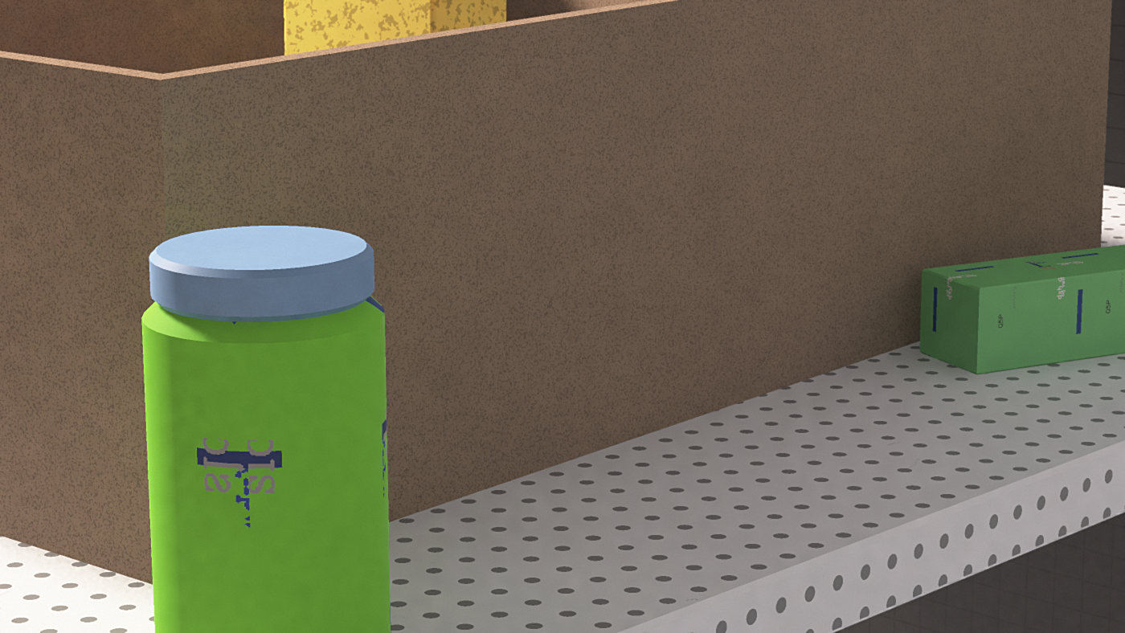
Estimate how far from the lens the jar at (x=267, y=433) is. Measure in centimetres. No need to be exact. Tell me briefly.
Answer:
The depth of the jar at (x=267, y=433) is 76 centimeters.
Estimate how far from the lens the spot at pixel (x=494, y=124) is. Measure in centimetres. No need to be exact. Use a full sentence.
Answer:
Measured from the camera, the spot at pixel (x=494, y=124) is 97 centimeters away.
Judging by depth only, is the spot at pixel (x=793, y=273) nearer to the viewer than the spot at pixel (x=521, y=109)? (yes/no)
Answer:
No
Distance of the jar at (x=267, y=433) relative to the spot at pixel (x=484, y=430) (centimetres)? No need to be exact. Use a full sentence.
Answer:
The vector from the spot at pixel (x=484, y=430) to the jar at (x=267, y=433) has a length of 24 centimeters.
